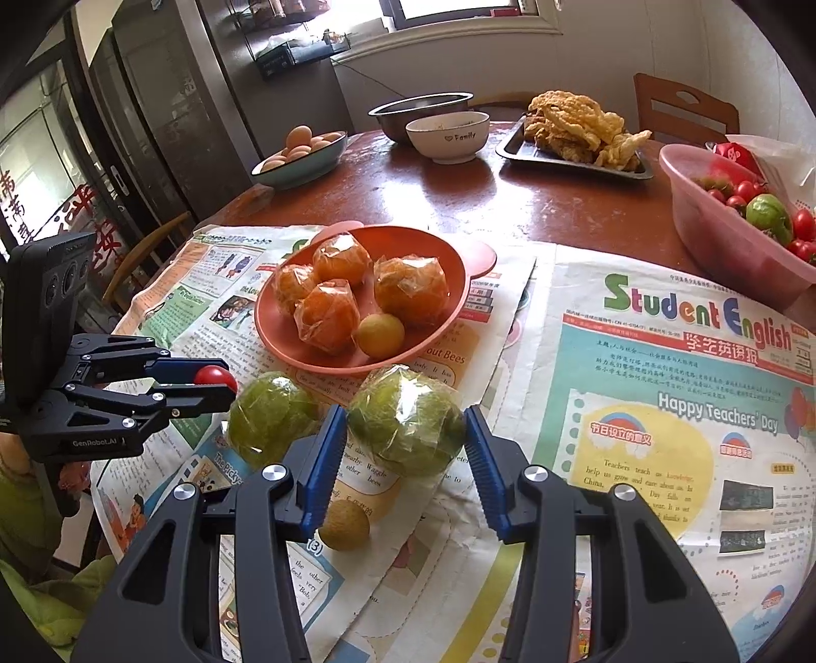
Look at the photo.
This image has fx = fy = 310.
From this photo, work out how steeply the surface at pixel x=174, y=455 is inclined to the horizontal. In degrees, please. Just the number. 1
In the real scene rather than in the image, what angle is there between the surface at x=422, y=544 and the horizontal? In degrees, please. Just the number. 0
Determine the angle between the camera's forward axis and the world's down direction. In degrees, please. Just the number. 42
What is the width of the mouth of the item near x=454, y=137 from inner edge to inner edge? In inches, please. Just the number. 4
